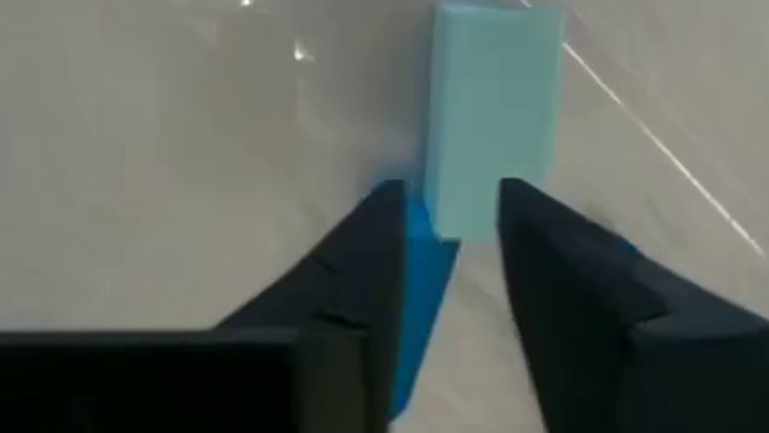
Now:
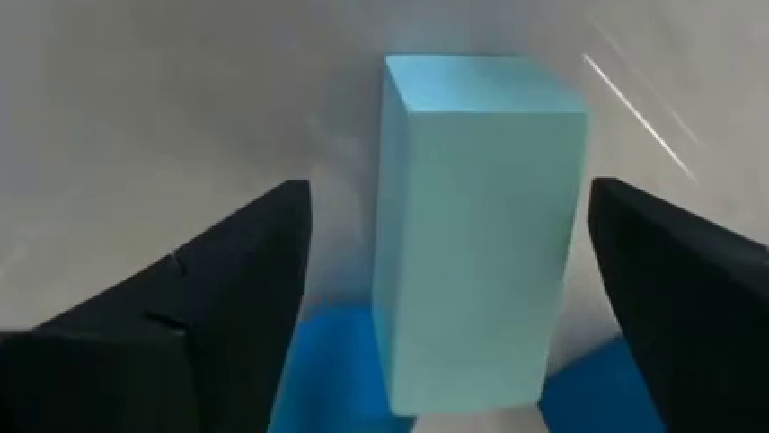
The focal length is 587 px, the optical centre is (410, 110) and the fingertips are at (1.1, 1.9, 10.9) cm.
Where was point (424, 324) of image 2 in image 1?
[467, 168]
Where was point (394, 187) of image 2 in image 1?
[445, 83]
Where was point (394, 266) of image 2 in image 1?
[439, 128]
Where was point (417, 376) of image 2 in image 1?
[462, 209]
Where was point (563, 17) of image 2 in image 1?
out of view
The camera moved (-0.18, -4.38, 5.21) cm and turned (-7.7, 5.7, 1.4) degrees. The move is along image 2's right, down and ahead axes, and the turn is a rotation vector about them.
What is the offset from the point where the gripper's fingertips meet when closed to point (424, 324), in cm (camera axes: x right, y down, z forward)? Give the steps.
Match in image 1: (467, 168)
Lens distortion: small
With the camera's turn undone = (467, 168) rotated by (7.7, -5.7, -1.4) degrees = (409, 88)
Parallax in y = 88 − 324 = -236 px
Pixels from centre = 88 − 110 = -22 px
Depth = (focal length × move down − pixels from centre × move ahead) ÷ parallax = (587 × (-4.38) − (-22) × 5.21) ÷ (-236) = (-2571.06 − (-114.62)) ÷ (-236) = -2456.44 ÷ (-236) = 10.4 cm
Right of the camera = (x − centre x) × depth ÷ focal length = (424 − 410) × 10.4 ÷ 587 = 0.2 cm
Down from the camera = (y − centre y) × depth ÷ focal length = (324 − 110) × 10.4 ÷ 587 = 3.8 cm
From the fingertips = (right, down, depth) − fingertips = (0.2, 3.8, 10.4) − (1.1, 1.9, 10.9) = (-0.9, 1.9, -0.5) cm
If I closed now, would that point be between the fingertips? maybe
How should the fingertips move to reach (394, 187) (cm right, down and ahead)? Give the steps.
Match in image 1: (445, 83)
Lens distortion: small
With the camera's turn undone = (445, 83) rotated by (7.7, -5.7, -1.4) degrees = (385, 3)
Parallax in y = 3 − 187 = -184 px
Pixels from centre = 3 − 110 = -107 px
Depth = (focal length × move down − pixels from centre × move ahead) ÷ parallax = (587 × (-4.38) − (-107) × 5.21) ÷ (-184) = (-2571.06 − (-557.47)) ÷ (-184) = -2013.59 ÷ (-184) = 10.9 cm
Right of the camera = (x − centre x) × depth ÷ focal length = (394 − 410) × 10.9 ÷ 587 = -0.3 cm
Down from the camera = (y − centre y) × depth ÷ focal length = (187 − 110) × 10.9 ÷ 587 = 1.4 cm
From the fingertips = (right, down, depth) − fingertips = (-0.3, 1.4, 10.9) − (1.1, 1.9, 10.9) = (-1.4, -0.5, 0.0) cm
If I closed now, would that point be between the fingertips? yes
